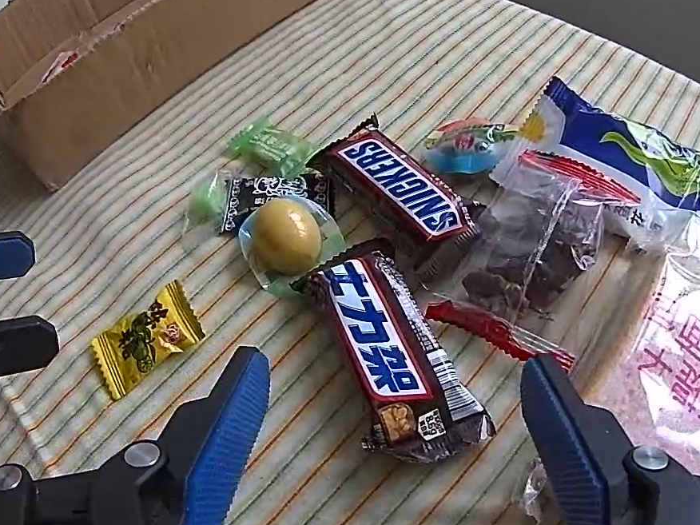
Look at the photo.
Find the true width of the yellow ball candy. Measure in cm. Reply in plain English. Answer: I'd say 2.8 cm.
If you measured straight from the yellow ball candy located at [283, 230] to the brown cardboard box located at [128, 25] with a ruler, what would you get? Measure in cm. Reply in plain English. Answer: I get 13.3 cm.
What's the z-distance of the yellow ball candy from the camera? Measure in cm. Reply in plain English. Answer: Close to 18.0 cm.
